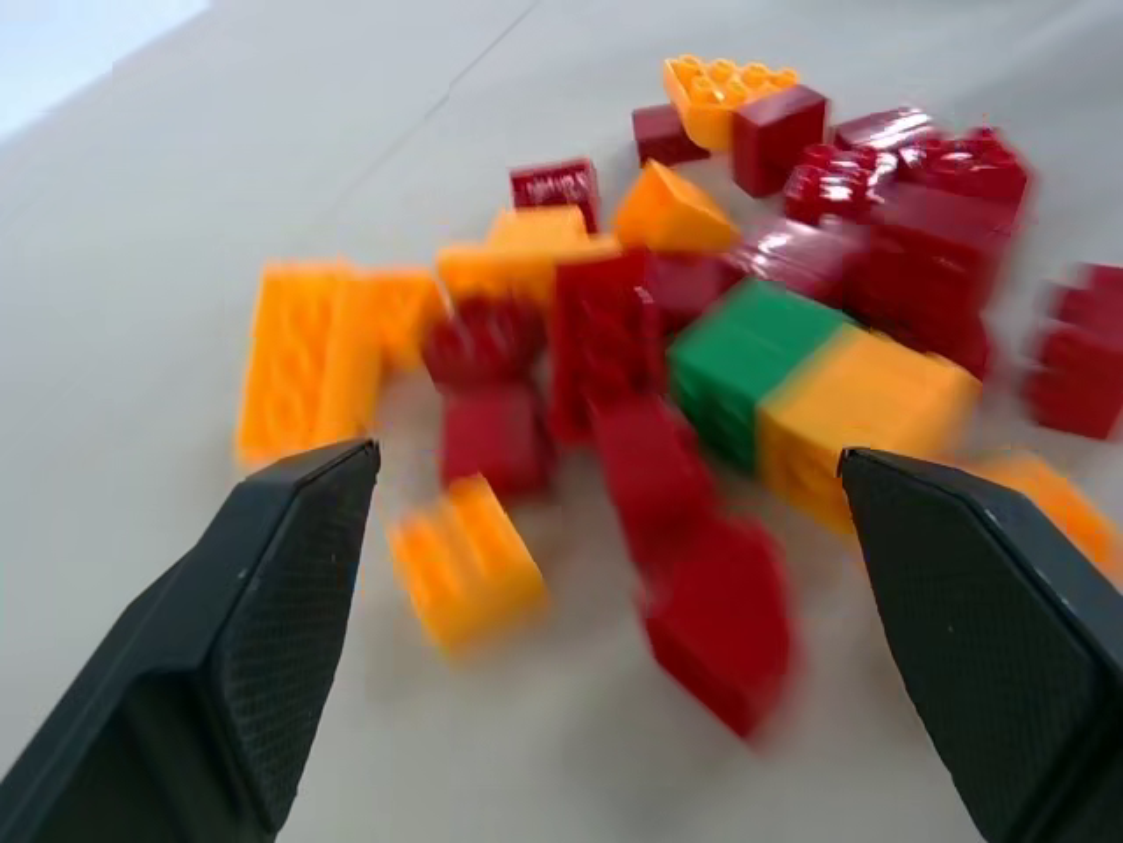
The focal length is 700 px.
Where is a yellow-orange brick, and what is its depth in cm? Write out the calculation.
Pixel: (469, 575)
Endpoints: (431, 511), (499, 630)
Size in pixels = √((499 - 431)² + (630 - 511)²) = 137 px
True size ≈ 3.3 cm
Distance = focal length · true size / size in pixels = 700 · 3.3 / 137 = 16.9 cm
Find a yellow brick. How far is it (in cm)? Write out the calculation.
Pixel: (867, 394)
Endpoints: (781, 497), (930, 356)
Size in pixels = √((930 - 781)² + (497 - 356)²) = 205 px
True size ≈ 4.7 cm
Distance = focal length · true size / size in pixels = 700 · 4.7 / 205 = 16.0 cm
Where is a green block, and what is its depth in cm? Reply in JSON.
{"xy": [746, 346], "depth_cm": 17.1}
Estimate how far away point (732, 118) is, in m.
0.261
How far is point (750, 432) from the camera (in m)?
0.168
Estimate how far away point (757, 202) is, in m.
0.267
